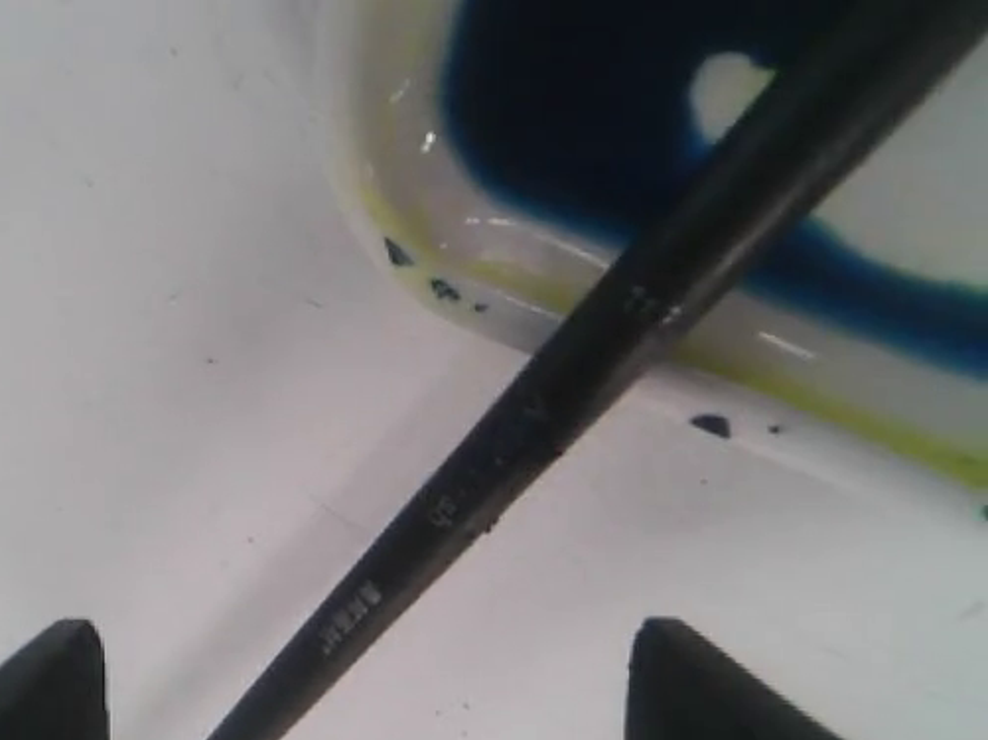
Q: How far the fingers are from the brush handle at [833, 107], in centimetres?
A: 8.4
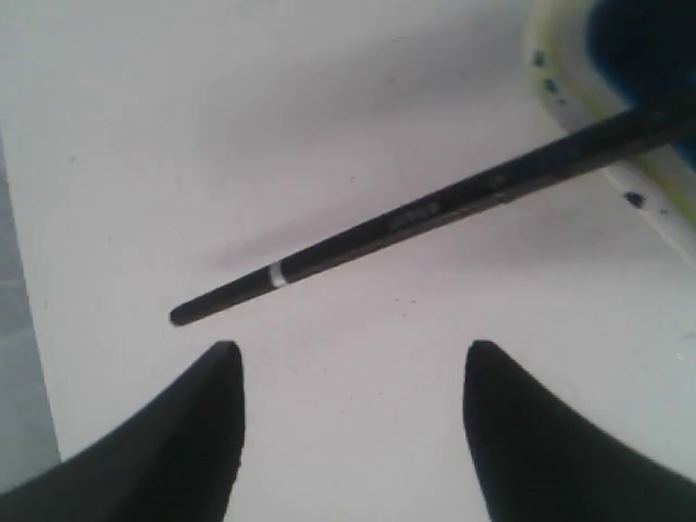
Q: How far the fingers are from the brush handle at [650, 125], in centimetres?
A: 9.7
